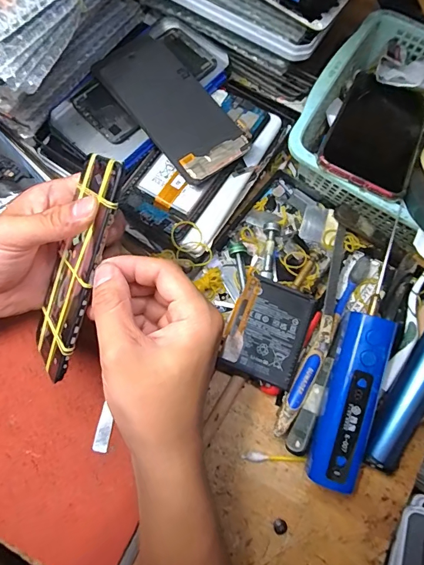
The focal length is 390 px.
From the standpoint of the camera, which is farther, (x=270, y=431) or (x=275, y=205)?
(x=275, y=205)

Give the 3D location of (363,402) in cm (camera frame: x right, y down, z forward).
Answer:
(11.0, 8.7, 28.0)

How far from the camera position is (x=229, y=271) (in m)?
0.361

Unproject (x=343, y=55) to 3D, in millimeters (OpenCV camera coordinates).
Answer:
(118, -204, 347)

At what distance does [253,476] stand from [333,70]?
1.165 feet

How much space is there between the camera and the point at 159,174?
0.357 m

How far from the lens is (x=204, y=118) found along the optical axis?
0.354m

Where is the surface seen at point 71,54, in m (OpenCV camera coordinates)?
(-0.130, -0.212, 0.359)

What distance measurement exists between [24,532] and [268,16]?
1.547 ft

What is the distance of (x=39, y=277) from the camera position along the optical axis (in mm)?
295

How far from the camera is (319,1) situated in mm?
314

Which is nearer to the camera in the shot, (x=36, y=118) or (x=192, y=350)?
(x=192, y=350)

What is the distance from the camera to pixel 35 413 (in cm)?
31.6

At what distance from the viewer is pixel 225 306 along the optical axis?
1.160 feet

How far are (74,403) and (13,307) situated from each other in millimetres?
94

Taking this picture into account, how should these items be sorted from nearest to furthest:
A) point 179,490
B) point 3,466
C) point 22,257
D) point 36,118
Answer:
point 179,490, point 22,257, point 3,466, point 36,118

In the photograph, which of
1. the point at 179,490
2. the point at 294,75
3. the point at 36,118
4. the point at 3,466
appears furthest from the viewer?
the point at 294,75

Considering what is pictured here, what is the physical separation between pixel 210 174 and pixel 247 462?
9.65 inches

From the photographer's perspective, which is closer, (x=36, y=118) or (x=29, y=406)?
(x=29, y=406)

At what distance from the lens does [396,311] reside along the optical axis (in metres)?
0.349

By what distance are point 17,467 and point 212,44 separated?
16.89 inches

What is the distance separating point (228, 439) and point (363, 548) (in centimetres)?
13.2

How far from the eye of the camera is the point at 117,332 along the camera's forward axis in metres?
0.219
